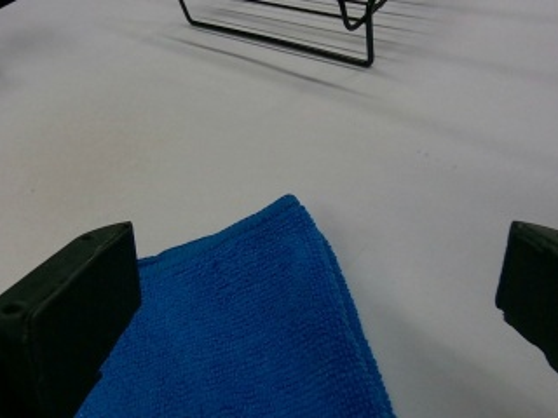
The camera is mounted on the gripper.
Please report the distance between the lens and the blue cloth at pixel (253, 331). about 146 millimeters
Please report the distance between the lens and the point at (469, 80). about 219 millimeters
Please report the distance between the lens and the point at (346, 227). about 175 millimeters
Please report the distance between the lens and the point at (318, 215). about 184 millimeters
Please report the distance between the lens and the point at (234, 65). about 290 millimeters
Please report the distance between the lens and the point at (168, 277). about 169 millimeters
What's the length of the vector from the blue cloth at pixel (253, 331) to the point at (168, 277)? about 49 millimeters
Is the point at (47, 148) at a shallower depth than the point at (227, 385)? no
